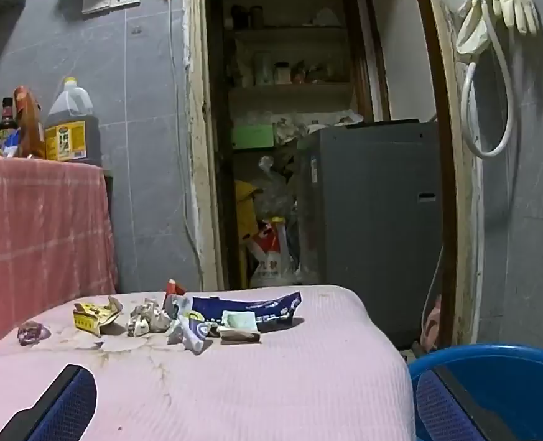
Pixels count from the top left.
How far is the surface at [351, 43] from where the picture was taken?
210.8cm

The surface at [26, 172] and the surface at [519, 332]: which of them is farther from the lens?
the surface at [519, 332]

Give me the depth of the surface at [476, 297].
96.7cm

